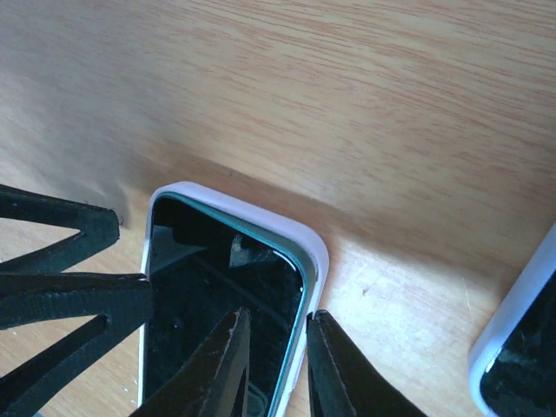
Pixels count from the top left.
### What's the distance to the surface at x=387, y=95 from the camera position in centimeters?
about 10.1 cm

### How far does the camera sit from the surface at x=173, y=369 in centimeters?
about 15.7 cm

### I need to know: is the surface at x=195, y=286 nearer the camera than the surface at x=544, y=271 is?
no

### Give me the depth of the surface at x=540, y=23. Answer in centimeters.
about 8.2 cm

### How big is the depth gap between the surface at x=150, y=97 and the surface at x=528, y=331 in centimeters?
about 5.1 cm

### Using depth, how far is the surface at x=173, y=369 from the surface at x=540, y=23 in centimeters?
about 18.0 cm

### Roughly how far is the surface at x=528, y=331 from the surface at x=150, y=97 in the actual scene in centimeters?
about 15.1 cm

